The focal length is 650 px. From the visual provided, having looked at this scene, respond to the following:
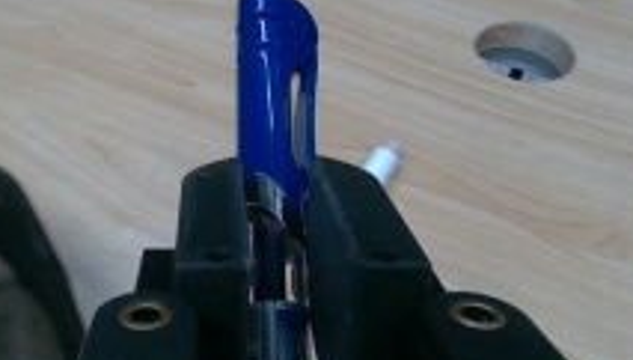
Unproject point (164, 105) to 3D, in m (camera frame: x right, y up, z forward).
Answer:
(-0.077, 0.038, 0.320)

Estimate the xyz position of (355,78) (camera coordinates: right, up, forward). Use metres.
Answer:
(0.018, 0.052, 0.341)

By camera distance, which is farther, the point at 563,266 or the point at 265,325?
the point at 563,266

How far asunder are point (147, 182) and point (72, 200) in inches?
1.35

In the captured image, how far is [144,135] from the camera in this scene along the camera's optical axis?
30.6cm

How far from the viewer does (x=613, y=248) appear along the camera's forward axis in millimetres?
281

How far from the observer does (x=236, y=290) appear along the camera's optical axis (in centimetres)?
7.4

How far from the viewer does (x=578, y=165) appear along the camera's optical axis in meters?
0.310

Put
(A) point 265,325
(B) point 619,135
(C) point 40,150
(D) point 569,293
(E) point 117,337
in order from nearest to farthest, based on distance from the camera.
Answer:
(E) point 117,337
(A) point 265,325
(D) point 569,293
(C) point 40,150
(B) point 619,135

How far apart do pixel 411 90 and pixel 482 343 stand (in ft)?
0.909

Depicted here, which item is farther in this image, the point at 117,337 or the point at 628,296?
the point at 628,296

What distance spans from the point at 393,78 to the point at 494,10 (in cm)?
8.5

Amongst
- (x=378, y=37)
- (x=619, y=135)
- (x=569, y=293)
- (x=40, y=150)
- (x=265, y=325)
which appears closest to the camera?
(x=265, y=325)

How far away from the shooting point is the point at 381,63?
35.0 cm

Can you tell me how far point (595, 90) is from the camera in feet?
1.126

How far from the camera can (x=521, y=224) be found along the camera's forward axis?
0.286 meters

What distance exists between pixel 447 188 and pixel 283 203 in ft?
0.673

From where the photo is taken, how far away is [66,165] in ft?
0.954

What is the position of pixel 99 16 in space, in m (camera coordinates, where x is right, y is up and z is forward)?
(-0.128, 0.097, 0.367)

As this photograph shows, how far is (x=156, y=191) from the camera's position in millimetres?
284

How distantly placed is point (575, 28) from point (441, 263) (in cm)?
18.0

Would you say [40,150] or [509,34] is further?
[509,34]

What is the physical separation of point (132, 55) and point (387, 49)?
13.8cm
